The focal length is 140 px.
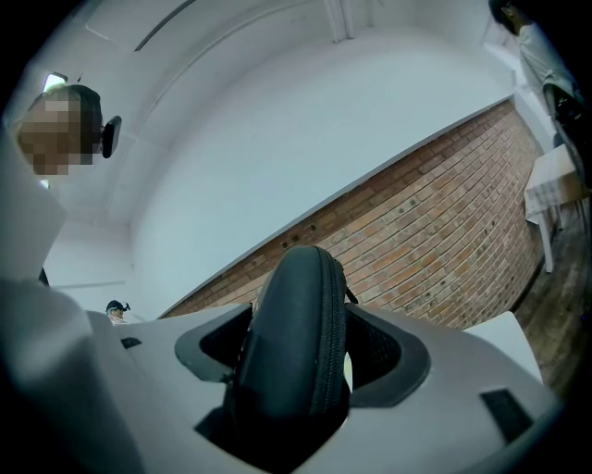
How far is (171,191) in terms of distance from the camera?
3.530ft

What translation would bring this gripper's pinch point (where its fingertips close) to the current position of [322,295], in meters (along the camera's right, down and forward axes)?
(0.024, -0.015, -0.022)

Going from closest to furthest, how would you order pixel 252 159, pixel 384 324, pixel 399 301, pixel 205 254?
pixel 384 324 → pixel 399 301 → pixel 252 159 → pixel 205 254

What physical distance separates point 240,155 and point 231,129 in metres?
0.331

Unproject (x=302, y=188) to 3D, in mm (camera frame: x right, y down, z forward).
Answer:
(28, -234, 664)

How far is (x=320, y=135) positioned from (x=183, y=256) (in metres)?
1.279

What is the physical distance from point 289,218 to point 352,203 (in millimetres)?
357

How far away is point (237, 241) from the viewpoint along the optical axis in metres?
0.766

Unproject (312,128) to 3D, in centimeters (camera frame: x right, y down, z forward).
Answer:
(8.9, -60.4, 66.6)

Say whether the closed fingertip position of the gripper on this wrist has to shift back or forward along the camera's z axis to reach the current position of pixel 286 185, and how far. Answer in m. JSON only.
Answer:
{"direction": "forward", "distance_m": 0.584}

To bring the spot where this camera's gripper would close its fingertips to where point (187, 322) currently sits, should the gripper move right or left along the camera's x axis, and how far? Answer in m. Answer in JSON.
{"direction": "left", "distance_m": 0.051}

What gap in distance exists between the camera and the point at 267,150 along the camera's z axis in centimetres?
74.4

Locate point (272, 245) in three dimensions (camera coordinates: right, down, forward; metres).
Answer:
(-0.147, 0.059, 0.852)

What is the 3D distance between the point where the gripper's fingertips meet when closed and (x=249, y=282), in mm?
882

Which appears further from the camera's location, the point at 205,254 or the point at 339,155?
the point at 205,254

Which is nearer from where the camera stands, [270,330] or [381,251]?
[270,330]

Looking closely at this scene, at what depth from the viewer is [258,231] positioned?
2.376ft

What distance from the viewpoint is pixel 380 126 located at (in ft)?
1.808

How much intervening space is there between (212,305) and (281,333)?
4.165 ft

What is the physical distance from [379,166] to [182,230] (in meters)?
1.405

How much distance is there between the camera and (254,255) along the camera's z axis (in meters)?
0.888

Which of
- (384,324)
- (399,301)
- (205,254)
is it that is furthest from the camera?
(205,254)

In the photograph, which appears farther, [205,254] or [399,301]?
[205,254]

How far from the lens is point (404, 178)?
63.1cm

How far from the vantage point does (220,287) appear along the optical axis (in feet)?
3.196

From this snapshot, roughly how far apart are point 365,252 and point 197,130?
71.10 inches

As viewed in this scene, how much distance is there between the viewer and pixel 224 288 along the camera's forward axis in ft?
3.152
